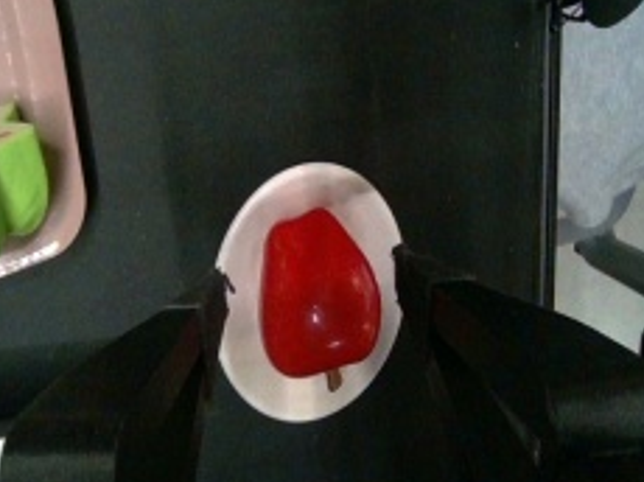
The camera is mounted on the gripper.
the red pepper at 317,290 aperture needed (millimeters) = 48
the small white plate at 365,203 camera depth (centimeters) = 21.1
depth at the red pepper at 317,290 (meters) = 0.172
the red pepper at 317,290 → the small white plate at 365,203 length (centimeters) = 5.3
